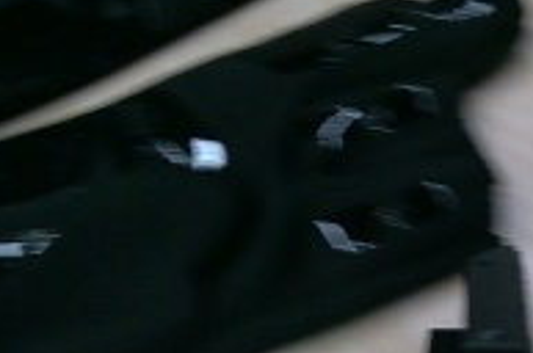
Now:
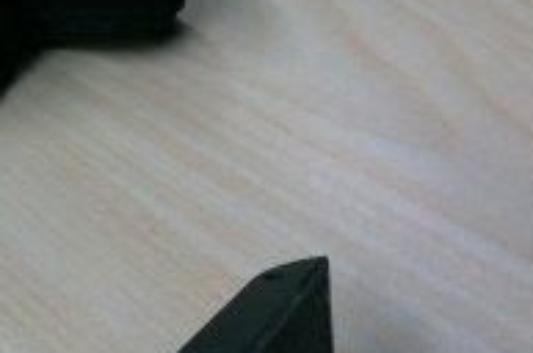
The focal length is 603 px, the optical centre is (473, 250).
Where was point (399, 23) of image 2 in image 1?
out of view
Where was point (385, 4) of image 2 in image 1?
out of view
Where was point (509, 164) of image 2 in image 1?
out of view
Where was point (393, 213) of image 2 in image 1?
out of view
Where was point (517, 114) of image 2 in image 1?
out of view
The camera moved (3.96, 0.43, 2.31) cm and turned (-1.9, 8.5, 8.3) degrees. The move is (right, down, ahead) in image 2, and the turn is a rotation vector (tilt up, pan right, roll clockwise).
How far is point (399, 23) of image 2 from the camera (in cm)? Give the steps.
Same point in image 1: out of view, so can't triangulate
Estimated depth: about 15.3 cm
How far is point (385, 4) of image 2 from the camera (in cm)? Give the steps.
Same point in image 1: out of view, so can't triangulate
Estimated depth: about 15.6 cm
